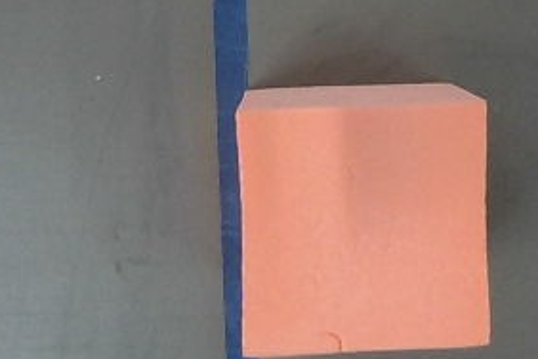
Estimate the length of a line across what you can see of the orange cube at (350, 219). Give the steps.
Actual size: about 5.7 cm
Edge pixels: (243, 222), (484, 216)
Size in the image = sqrt((484 - 243)^2 + (222 - 216)^2) = 241 px
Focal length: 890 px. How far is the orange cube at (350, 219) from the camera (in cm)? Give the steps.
Depth = focal length * actual size / size in the image = 890 * 5.7 / 241 = 21.0 cm
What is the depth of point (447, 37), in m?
0.268
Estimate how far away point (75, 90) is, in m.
0.265
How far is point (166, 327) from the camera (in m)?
0.274
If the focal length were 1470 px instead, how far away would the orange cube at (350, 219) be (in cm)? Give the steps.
Depth = focal length * actual size / size in the image = 1470 * 5.7 / 241 = 34.8 cm
